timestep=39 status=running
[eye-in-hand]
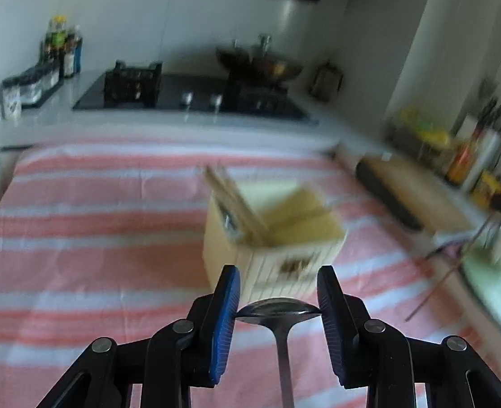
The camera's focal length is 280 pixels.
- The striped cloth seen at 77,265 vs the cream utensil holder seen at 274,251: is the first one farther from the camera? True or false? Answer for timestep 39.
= true
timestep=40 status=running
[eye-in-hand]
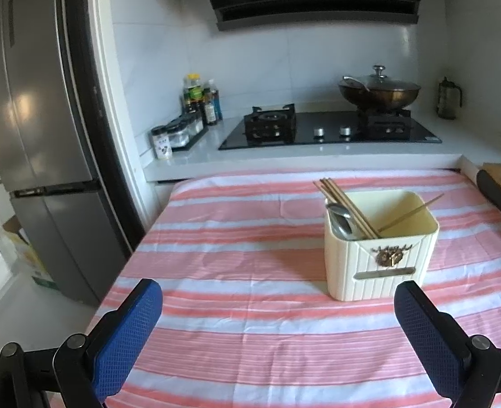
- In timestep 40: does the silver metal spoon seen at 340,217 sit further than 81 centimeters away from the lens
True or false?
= false
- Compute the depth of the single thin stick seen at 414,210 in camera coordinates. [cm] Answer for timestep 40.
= 37.9
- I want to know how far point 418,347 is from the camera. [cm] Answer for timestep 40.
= 7.3
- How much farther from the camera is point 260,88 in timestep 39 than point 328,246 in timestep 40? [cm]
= 49.6
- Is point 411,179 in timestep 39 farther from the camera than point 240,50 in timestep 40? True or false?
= false
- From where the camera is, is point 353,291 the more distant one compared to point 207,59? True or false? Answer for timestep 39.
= false
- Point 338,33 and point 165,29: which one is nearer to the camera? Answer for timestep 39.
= point 165,29
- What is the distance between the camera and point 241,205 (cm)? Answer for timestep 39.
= 36.5
